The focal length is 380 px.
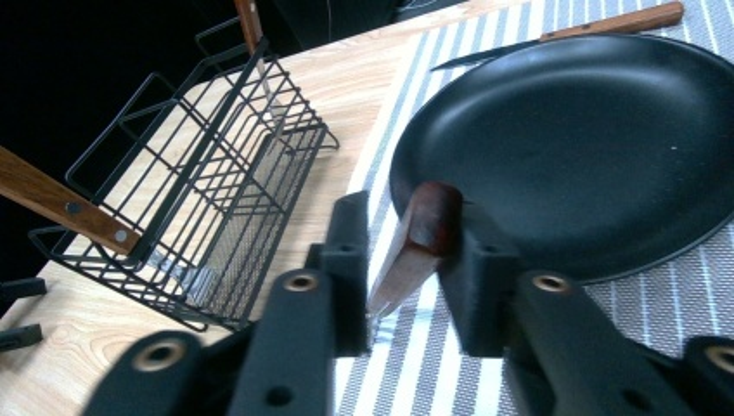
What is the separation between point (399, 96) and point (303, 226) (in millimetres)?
171

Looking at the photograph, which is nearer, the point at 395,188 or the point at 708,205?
the point at 708,205

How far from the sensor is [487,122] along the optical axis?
0.297 metres

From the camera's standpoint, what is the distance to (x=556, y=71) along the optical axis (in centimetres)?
28.9

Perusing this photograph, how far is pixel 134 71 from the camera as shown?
104.5 centimetres

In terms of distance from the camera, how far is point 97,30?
98.4cm

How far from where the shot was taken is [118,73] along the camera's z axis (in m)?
1.010

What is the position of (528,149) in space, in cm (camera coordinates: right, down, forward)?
(11.5, -4.2, 26.4)

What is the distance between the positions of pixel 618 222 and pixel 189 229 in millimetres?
405

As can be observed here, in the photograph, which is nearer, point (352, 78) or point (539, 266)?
point (539, 266)

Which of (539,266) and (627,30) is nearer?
(539,266)

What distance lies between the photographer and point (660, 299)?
0.185 metres

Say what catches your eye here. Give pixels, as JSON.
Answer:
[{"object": "basket", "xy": [199, 174]}, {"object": "wooden handle", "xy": [423, 236]}]

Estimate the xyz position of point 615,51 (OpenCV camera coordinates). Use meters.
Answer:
(0.177, -0.112, 0.264)

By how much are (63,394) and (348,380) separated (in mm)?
308

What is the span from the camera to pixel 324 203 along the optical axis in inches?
13.63

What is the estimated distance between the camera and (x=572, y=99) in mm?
272

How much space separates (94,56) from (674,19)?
118.7cm
